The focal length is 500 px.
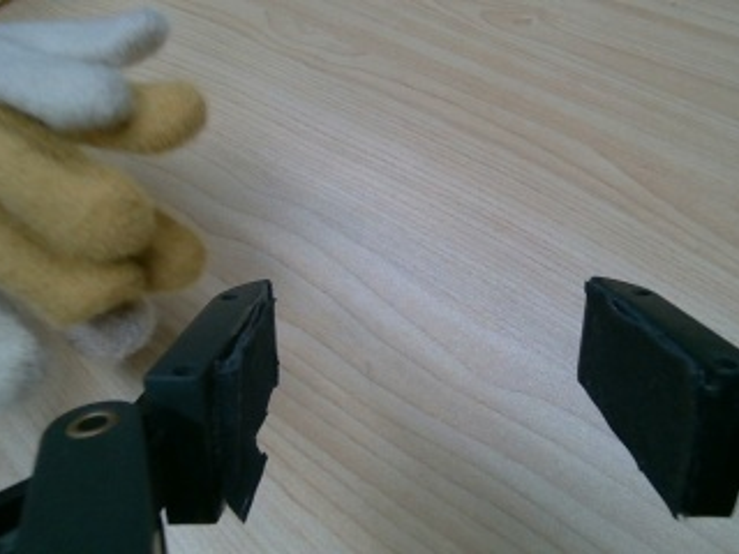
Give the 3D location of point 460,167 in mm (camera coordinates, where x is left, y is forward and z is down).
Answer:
(-40, 219, -48)

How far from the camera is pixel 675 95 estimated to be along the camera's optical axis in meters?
0.225

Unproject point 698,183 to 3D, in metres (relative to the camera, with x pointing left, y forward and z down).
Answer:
(-0.135, 0.200, -0.038)

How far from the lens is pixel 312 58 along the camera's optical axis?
0.269 metres

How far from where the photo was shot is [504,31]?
0.858ft

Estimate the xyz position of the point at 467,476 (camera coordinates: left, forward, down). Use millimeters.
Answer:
(-31, 155, 62)

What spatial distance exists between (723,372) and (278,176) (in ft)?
0.640

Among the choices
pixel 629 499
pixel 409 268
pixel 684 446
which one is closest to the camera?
pixel 684 446

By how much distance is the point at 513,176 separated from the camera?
0.212 metres

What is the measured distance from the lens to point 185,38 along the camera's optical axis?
29.3 cm

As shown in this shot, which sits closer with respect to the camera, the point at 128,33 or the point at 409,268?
the point at 128,33

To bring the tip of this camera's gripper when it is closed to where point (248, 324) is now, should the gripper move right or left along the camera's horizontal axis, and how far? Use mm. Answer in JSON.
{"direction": "left", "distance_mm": 33}

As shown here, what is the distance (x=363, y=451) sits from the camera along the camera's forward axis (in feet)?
0.535

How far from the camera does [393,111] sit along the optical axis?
0.240 m

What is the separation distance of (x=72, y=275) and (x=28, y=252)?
0.038ft

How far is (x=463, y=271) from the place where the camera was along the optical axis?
0.632ft

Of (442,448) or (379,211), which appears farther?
(379,211)

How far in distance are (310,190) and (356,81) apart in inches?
2.85

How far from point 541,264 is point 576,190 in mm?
40

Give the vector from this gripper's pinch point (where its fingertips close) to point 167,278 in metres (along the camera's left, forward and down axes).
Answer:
(0.069, 0.029, -0.006)

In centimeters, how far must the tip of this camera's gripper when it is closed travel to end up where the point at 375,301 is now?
7.9

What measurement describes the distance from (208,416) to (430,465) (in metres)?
0.106

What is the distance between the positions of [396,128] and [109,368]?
0.157m

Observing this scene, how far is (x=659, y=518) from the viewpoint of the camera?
0.143 meters

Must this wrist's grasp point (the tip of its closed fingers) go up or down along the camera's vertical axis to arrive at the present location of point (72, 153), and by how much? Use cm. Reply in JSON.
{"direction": "up", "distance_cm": 3.8}

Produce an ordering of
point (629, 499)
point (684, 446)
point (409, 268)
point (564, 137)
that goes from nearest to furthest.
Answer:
point (684, 446) → point (629, 499) → point (409, 268) → point (564, 137)

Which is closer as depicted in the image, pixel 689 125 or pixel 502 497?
pixel 502 497
